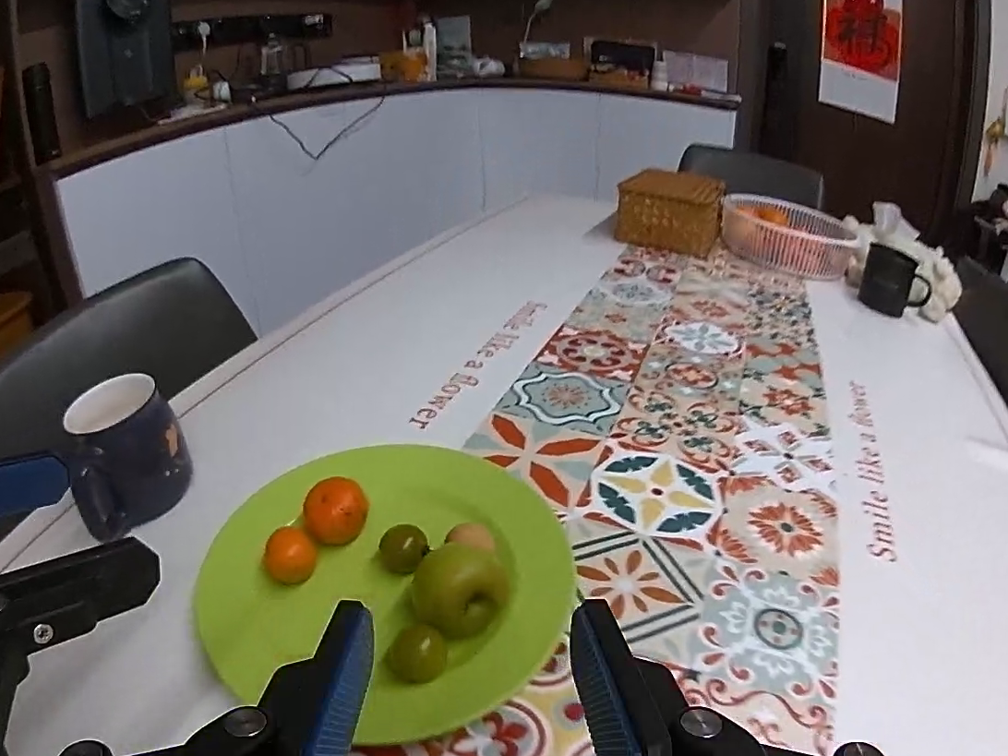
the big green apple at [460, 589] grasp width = 4 cm
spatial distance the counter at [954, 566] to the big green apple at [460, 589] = 37 cm
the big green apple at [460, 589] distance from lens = 27 cm
